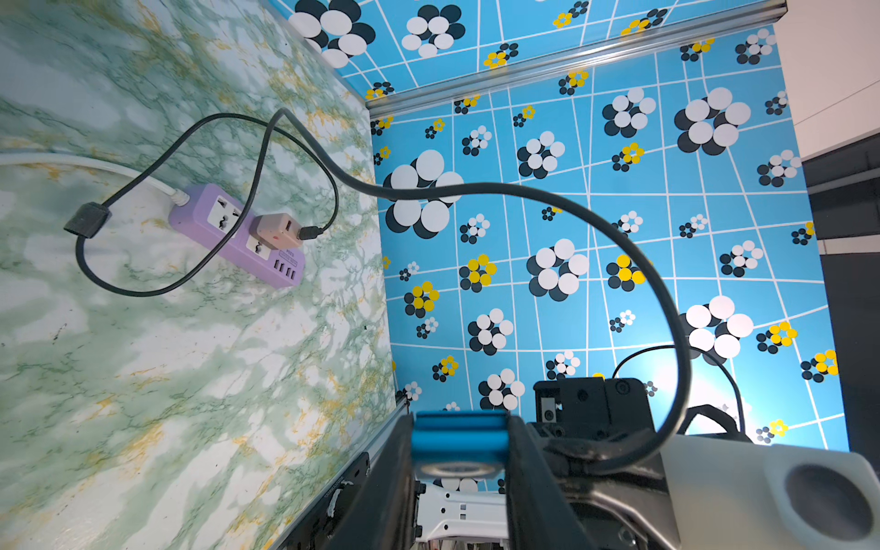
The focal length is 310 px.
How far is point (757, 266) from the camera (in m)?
0.648
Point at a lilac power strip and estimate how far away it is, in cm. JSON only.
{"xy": [195, 219], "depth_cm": 30.5}
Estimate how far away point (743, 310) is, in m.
0.651
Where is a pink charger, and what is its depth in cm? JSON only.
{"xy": [278, 231], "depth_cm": 35.6}
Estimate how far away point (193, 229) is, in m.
0.313
